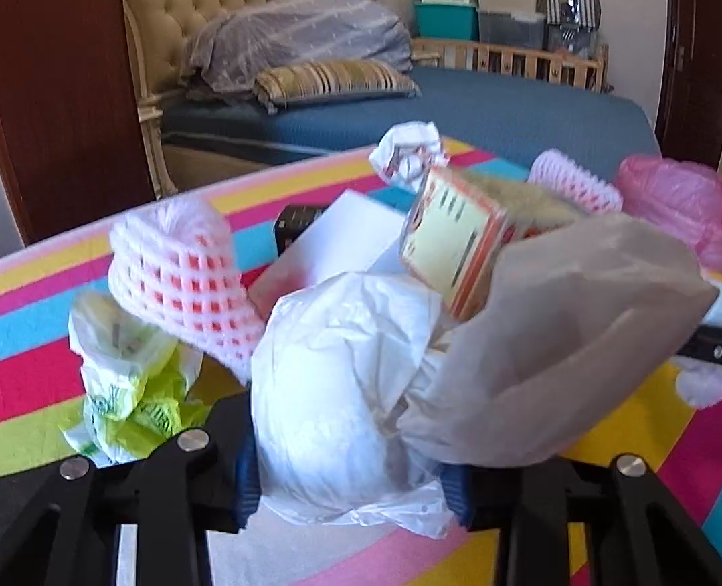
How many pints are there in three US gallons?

There are 24 US pints in three US gallons.

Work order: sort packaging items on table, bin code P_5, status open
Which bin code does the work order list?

P_5

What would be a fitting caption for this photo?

A gripper holds a crumpled bag above a colorful striped surface strewn with packaging.

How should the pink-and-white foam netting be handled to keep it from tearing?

Grip it gently without stretching it

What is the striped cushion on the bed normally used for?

It is normally used for resting against or supporting the head and back.

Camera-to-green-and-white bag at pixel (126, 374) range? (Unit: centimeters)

14.6 cm.

